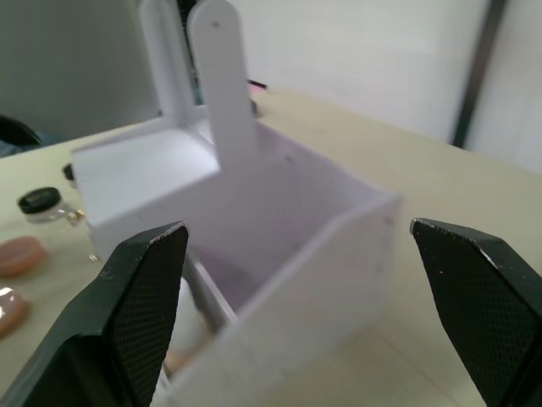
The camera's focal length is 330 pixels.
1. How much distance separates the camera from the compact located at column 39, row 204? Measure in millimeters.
Depth: 468 millimeters.
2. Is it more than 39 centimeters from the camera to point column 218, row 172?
no
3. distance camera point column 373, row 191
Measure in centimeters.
Maybe 24.0 centimeters.
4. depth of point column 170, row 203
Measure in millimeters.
Maybe 277 millimeters.
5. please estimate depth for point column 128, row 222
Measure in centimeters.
The depth is 26.3 centimeters.
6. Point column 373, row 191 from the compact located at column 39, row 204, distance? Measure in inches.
About 18.3 inches apart.
